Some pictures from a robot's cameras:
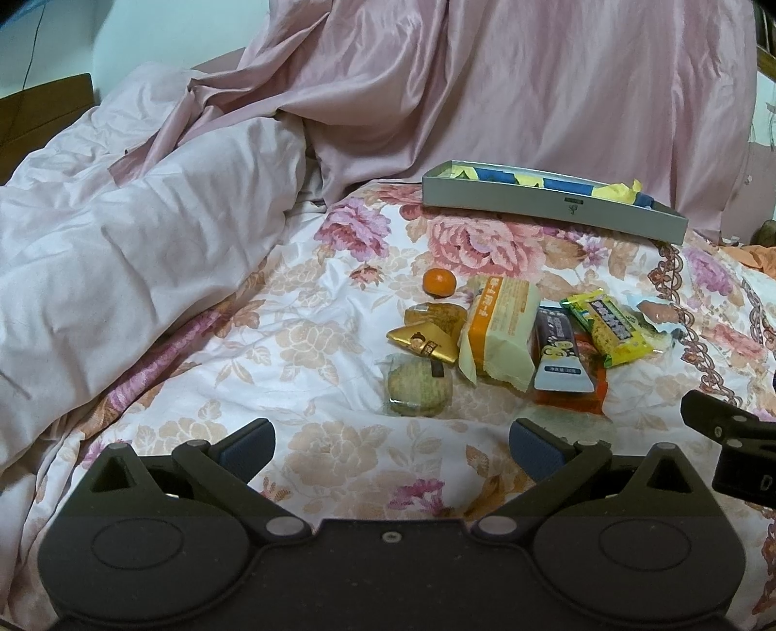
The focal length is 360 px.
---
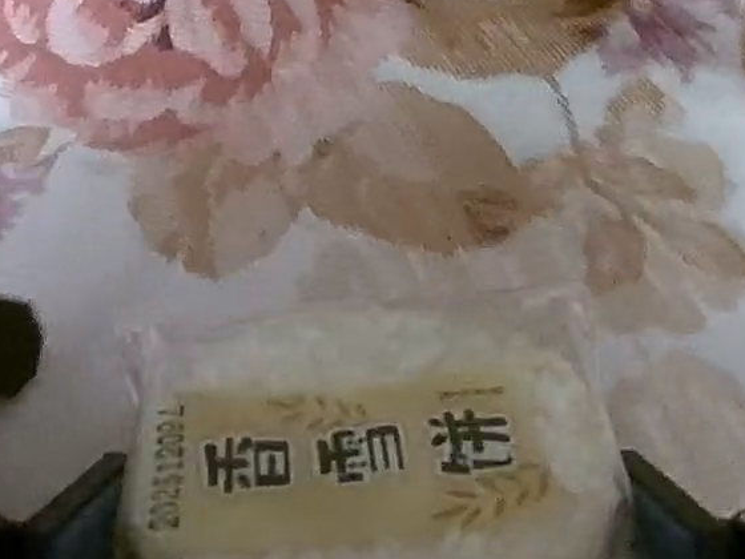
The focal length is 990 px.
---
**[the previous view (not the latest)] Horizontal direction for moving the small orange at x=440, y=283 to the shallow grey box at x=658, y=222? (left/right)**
right

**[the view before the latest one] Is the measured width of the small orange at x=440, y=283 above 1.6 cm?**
yes

